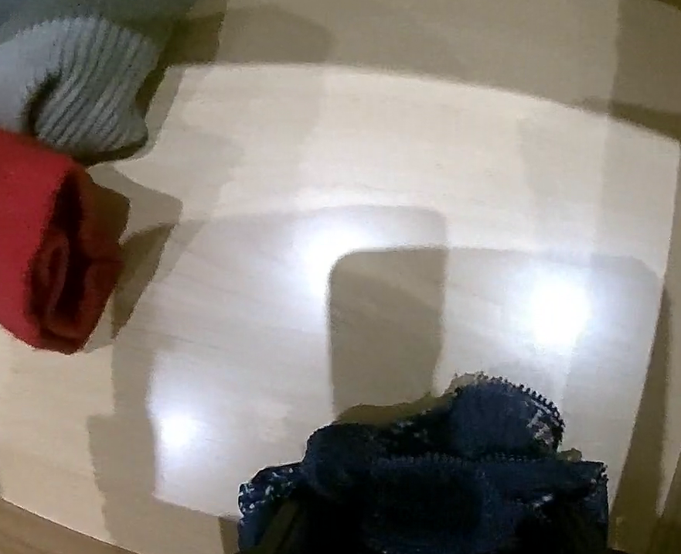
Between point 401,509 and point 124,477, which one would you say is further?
point 124,477

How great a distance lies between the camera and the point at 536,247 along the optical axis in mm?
117

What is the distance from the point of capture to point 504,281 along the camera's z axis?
118 millimetres

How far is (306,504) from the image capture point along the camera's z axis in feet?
0.33

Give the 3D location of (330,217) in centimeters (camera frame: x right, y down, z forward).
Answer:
(-0.3, -1.6, 12.4)

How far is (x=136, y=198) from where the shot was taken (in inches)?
5.25

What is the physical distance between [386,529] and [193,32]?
153mm

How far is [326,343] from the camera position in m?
0.12

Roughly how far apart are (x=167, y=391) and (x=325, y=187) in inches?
2.84

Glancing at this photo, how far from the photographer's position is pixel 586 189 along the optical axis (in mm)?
115

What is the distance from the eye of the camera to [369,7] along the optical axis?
12.3 cm

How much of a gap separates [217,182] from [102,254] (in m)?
0.04

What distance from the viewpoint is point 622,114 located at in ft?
0.37

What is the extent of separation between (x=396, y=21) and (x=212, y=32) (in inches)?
2.20

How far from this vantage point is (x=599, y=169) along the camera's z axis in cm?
11.4

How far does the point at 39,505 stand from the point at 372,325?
0.14 m

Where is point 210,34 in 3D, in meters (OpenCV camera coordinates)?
(-0.043, -0.078, 0.133)

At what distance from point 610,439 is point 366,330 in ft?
0.25

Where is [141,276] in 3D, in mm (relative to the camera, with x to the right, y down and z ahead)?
(-59, -3, 133)
